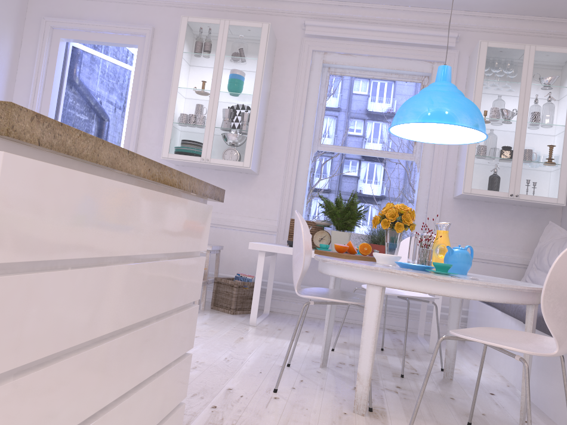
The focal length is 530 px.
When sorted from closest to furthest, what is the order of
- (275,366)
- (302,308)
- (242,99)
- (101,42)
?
(302,308)
(275,366)
(242,99)
(101,42)

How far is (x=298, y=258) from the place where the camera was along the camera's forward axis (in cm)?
252

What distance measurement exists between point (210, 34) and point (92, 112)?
1949 mm

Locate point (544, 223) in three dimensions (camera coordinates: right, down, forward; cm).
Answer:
(231, 10, 464)

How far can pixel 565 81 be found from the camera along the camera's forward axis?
431 centimetres

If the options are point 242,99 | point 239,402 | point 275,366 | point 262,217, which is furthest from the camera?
point 262,217

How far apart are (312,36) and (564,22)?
2.26 meters

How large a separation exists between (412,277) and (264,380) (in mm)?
928

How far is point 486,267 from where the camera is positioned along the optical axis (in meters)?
4.68

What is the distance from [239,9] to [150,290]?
440cm

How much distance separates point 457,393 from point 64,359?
2.40 m

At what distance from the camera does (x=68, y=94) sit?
5631mm

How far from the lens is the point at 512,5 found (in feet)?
14.9

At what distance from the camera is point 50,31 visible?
5363 millimetres

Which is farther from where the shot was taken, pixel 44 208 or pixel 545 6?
pixel 545 6

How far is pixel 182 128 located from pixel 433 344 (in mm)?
2754

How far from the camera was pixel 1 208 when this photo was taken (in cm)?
70

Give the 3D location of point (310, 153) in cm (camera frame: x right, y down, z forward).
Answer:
(26, -56, 498)

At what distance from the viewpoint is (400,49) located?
16.0 feet

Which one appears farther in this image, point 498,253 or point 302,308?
point 498,253

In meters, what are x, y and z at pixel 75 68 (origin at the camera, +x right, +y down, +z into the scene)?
(-2.22, -1.53, 5.68)

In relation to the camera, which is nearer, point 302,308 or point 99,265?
point 99,265

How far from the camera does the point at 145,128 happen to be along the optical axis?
17.0ft
